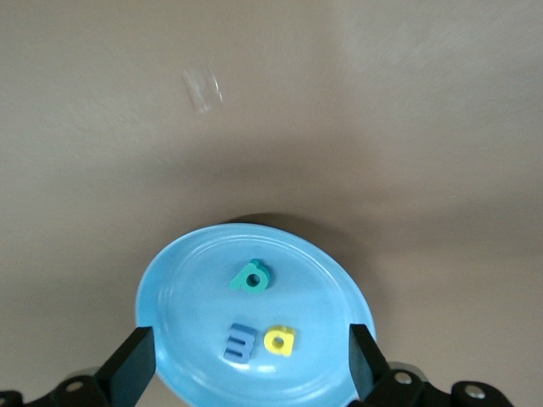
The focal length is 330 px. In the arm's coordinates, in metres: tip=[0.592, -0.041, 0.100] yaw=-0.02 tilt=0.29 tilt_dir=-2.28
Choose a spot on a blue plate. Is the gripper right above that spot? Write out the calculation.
Blue plate: at (170, 281)
Going straight down, the gripper lands at: (283, 251)
Gap right in the picture ≈ -0.095 m
Gap up in the picture ≈ -0.033 m
Picture right, in the arm's axes = (cos(yaw), sin(yaw)) = (cos(-0.02), sin(-0.02)) = (1.000, -0.020)
Picture up, in the arm's axes = (-sin(yaw), cos(yaw)) = (0.020, 1.000)
Move = gap right × picture right + gap up × picture up = -0.095 × (1.000, -0.020) + (-0.033) × (0.020, 1.000) = (-0.096, -0.031) m
New position = tip + move = (0.592, -0.041) + (-0.096, -0.031) = (0.496, -0.072) m
Distance to move = √((-0.096)² + (-0.031)²) = 0.101 m
Lined up (within 0.02 m)? 0.101 ≥ 0.02, so no
